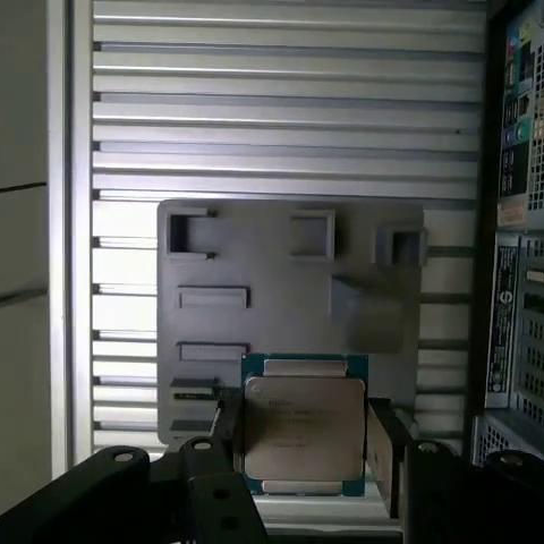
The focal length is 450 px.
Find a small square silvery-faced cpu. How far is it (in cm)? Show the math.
Pixel: (305, 401)
Edges: (302, 493), (305, 356)
Size in pixels = √((305 - 302)² + (493 - 356)²) = 137 px
Real size ≈ 4.9 cm
Depth = focal length × real size / size in pixels = 450 × 4.9 / 137 = 16.1 cm
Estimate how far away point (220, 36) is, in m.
0.361
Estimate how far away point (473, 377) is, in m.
0.367
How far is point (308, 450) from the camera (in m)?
0.159
